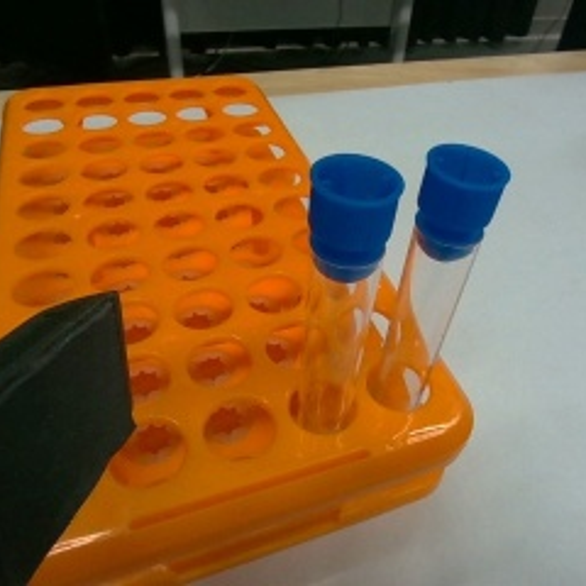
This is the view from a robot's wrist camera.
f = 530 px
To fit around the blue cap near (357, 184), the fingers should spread 1.4 cm.
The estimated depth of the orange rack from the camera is 21.2 cm.
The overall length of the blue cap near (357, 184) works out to 2.3 cm.
